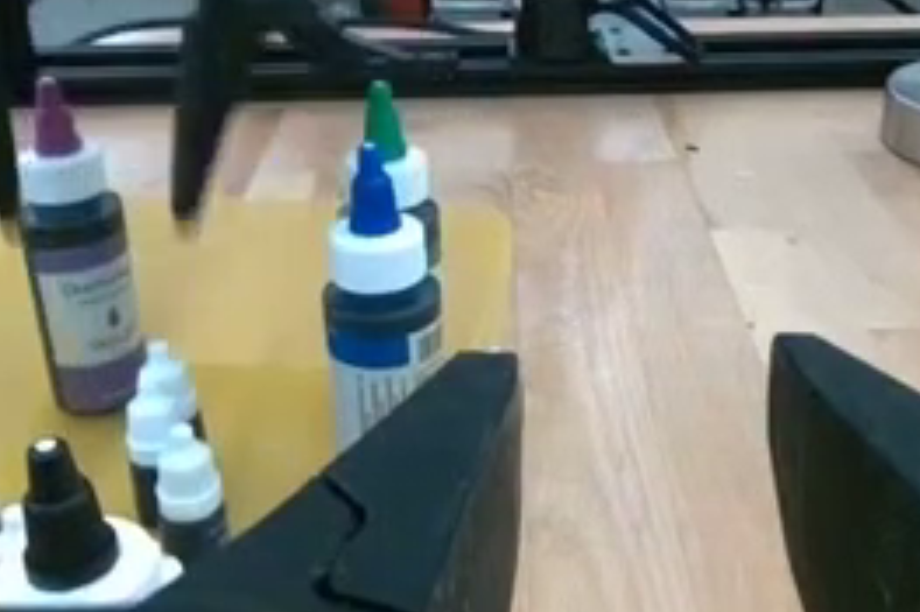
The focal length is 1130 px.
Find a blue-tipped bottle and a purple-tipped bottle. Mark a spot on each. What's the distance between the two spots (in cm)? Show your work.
Blue-tipped bottle: pixel (376, 306), depth ≈ 27.8 cm
Purple-tipped bottle: pixel (78, 267), depth ≈ 37.9 cm
Difference across the image ≈ 11.5 cm
Depth difference = 37.9 − 27.8 = 10.1 cm
Straight-line distance = √(difference across the image² + depth difference²) = √(11.5² + 10.1²) = 15.3 cm
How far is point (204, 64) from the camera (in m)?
0.33
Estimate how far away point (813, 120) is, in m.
0.69
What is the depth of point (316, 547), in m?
0.06
